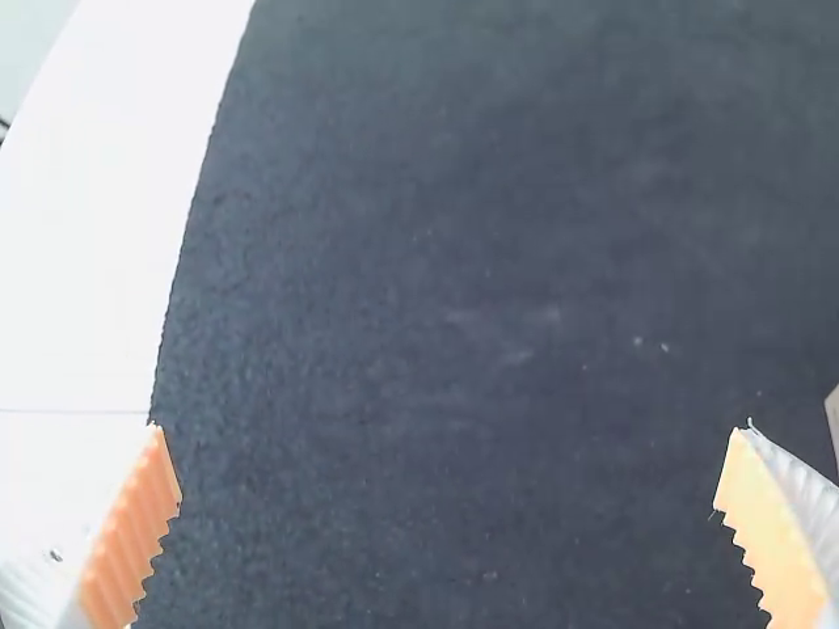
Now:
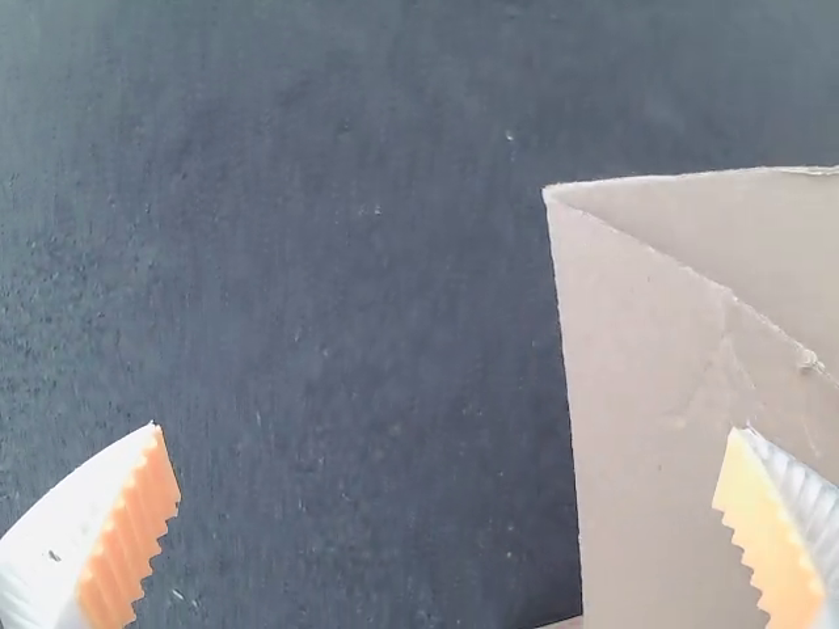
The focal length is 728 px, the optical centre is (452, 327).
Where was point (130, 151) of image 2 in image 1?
[629, 112]
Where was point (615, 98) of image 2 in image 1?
out of view
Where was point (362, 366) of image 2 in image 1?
[778, 246]
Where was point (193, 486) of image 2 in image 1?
[683, 288]
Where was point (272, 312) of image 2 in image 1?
[728, 210]
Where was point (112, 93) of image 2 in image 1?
[608, 78]
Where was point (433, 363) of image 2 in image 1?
[813, 253]
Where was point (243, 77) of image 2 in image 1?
[694, 90]
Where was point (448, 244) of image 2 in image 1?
[817, 198]
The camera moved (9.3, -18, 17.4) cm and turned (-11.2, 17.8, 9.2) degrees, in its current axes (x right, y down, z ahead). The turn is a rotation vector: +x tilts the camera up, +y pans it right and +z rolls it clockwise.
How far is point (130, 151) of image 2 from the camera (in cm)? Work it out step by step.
In image 1: (629, 112)
Lens distortion: too large to triangulate
Estimated depth: about 29.8 cm
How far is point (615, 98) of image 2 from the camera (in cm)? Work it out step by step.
In image 1: out of view, so can't triangulate
Estimated depth: about 35.1 cm
